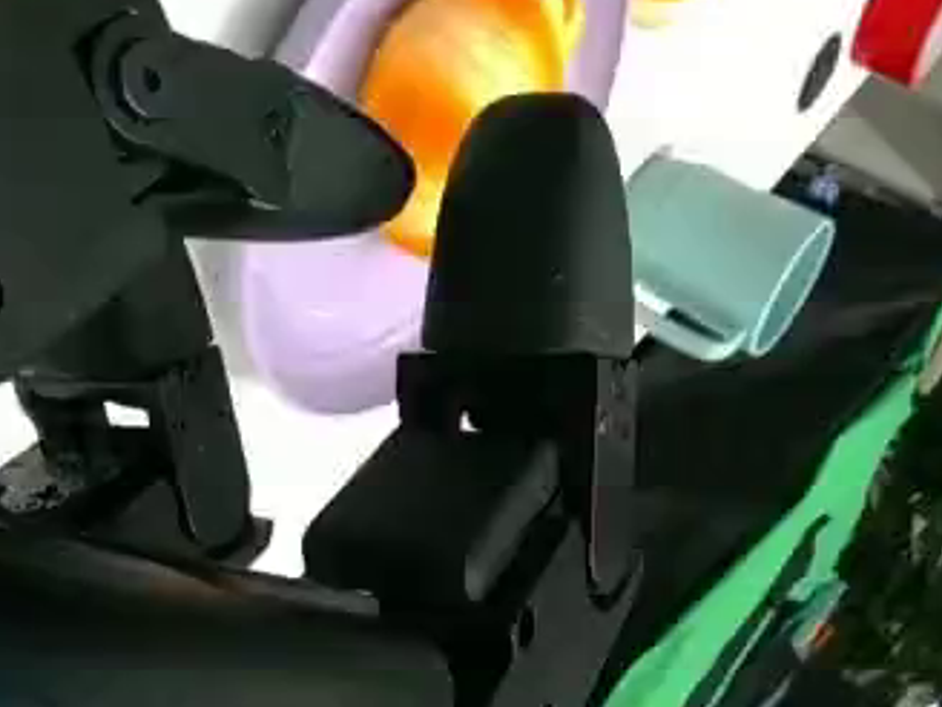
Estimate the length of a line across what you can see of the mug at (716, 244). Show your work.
Actual span: about 9.2 cm
Opposite edges: (675, 347), (741, 185)
Span in the image = sqrt((741 - 675)^2 + (347 - 185)^2) = 175 px
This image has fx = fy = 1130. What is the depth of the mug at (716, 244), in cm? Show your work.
Depth = focal length * actual span / span in the image = 1130 * 9.2 / 175 = 59.4 cm
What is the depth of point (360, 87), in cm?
34.1
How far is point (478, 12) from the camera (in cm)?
32.8
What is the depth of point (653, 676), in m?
0.941
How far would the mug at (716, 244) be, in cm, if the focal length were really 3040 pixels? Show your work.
Depth = focal length * actual span / span in the image = 3040 * 9.2 / 175 = 159.8 cm
